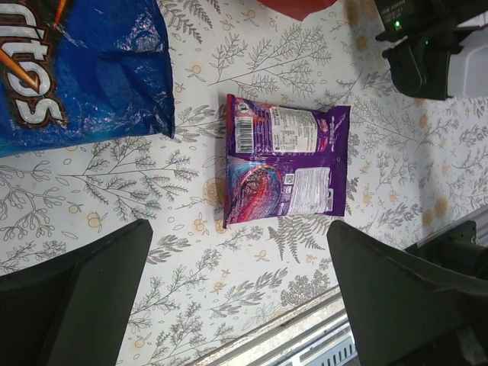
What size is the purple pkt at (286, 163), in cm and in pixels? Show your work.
True size ≈ 12.0 cm
Edges: (285, 215), (288, 107)
Size in pixels = √((288 − 285)² + (215 − 107)²) = 108 px
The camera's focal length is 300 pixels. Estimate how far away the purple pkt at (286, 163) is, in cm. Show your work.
Distance from the camera = focal length × true size ÷ size in pixels = 300 × 12.0 ÷ 108 = 33.3 cm
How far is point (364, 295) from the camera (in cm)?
10.7
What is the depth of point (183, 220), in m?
0.303
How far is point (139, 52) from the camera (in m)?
0.253
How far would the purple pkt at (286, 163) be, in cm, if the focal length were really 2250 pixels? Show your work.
Distance from the camera = focal length × true size ÷ size in pixels = 2250 × 12.0 ÷ 108 = 250.0 cm
